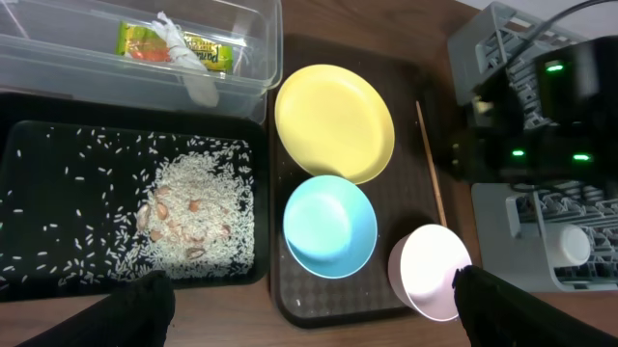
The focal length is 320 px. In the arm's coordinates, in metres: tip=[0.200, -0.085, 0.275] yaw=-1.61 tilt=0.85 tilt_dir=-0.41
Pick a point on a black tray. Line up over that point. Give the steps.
Black tray: pixel (31, 114)
Where the gripper would land: (209, 278)
Offset right in the picture ~ -0.192 m
Offset up in the picture ~ 0.156 m
Picture right, in the arm's axes = (cos(yaw), sin(yaw)) = (cos(-1.61), sin(-1.61)) = (-0.039, -0.999)
Picture up, in the arm's axes = (-sin(yaw), cos(yaw)) = (0.999, -0.039)
Move = offset right * picture right + offset up * picture up = -0.192 * (-0.039, -0.999) + 0.156 * (0.999, -0.039) = (0.163, 0.186) m
New position = tip + move = (0.200, -0.085) + (0.163, 0.186) = (0.363, 0.101) m
Distance to move = sqrt(0.163**2 + 0.186**2) = 0.247 m
Lined up to begin with (within 0.02 m)? 0.247 >= 0.02, so no
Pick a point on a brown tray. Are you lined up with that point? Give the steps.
Brown tray: pixel (319, 302)
Where the gripper would land: (209, 278)
Offset right in the picture ~ 0.129 m
Offset up in the picture ~ -0.026 m
Picture right, in the arm's axes = (cos(yaw), sin(yaw)) = (cos(-1.61), sin(-1.61)) = (-0.039, -0.999)
Picture up, in the arm's axes = (-sin(yaw), cos(yaw)) = (0.999, -0.039)
Move = offset right * picture right + offset up * picture up = 0.129 * (-0.039, -0.999) + (-0.026) * (0.999, -0.039) = (-0.031, -0.128) m
New position = tip + move = (0.200, -0.085) + (-0.031, -0.128) = (0.169, -0.213) m
Distance to move = sqrt((-0.031)**2 + (-0.128)**2) = 0.132 m
Lined up (within 0.02 m)? 0.132 >= 0.02, so no
